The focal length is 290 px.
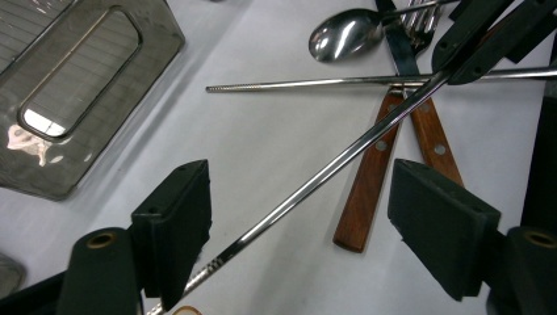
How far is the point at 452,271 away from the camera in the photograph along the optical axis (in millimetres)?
70

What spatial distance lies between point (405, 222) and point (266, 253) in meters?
0.091

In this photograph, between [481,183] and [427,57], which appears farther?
[427,57]

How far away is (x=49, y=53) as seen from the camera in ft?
0.454

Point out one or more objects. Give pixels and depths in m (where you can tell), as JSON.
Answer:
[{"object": "spoon", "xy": [344, 32], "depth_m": 0.202}, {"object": "chopstick", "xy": [315, 177]}]

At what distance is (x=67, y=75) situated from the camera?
0.498 ft

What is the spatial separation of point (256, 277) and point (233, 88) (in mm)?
126

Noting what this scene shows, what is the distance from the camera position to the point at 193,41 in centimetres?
22.6

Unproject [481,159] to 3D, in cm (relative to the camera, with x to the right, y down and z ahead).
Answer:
(11.9, 0.1, 16.5)

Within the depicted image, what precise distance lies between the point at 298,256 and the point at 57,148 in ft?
0.497

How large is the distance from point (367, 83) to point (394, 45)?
1.30 inches

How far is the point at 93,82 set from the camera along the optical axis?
6.60 inches

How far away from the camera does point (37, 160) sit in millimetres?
156

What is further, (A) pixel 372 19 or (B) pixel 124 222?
(A) pixel 372 19

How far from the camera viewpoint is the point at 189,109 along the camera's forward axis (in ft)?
0.662

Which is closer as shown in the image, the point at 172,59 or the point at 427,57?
the point at 427,57

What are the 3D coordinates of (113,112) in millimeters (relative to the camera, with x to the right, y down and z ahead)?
(-110, -31, 189)

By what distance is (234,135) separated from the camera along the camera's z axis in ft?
0.623
